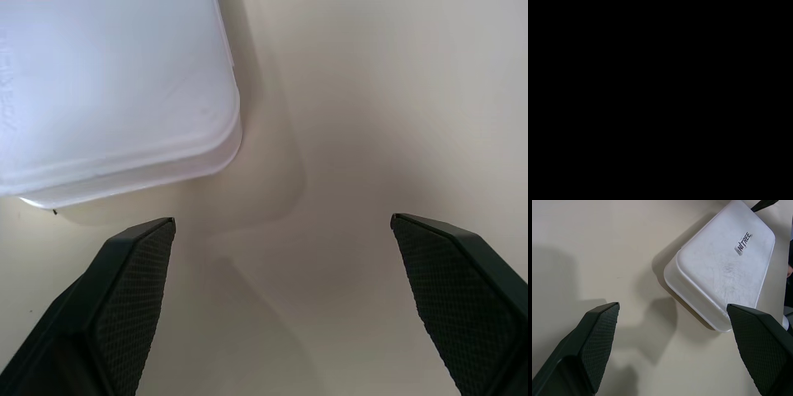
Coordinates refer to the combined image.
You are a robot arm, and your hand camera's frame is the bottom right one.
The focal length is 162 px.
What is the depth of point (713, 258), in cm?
13.8
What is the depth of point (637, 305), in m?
0.127
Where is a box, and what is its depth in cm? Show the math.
Position in the image: (724, 267)
Opposite edges: (695, 234), (758, 297)
Apparent size = sqrt((758 - 695)**2 + (297 - 234)**2) = 89 px
Actual size ~ 8.0 cm
Distance from the camera = focal length * actual size / apparent size = 162 * 8.0 / 89 = 14.6 cm
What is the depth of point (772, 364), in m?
0.062
